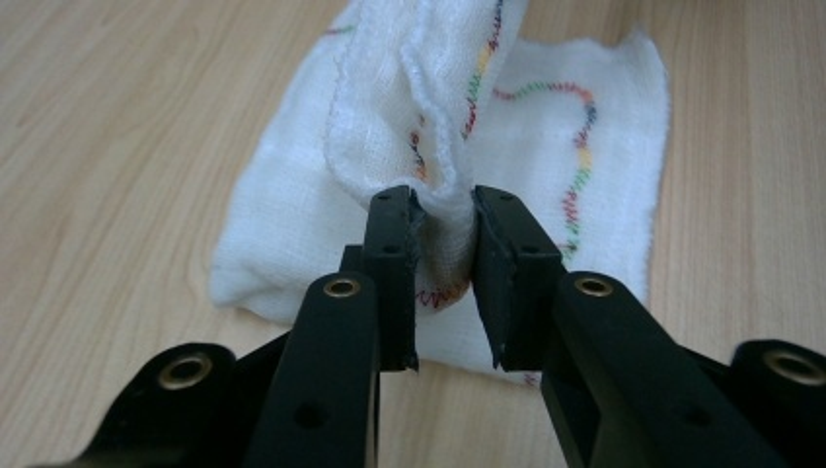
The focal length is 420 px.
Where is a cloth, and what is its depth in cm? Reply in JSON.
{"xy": [435, 104], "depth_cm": 9.7}
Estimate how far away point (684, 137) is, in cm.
16.9
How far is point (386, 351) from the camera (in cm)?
8.0
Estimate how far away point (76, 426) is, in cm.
14.7
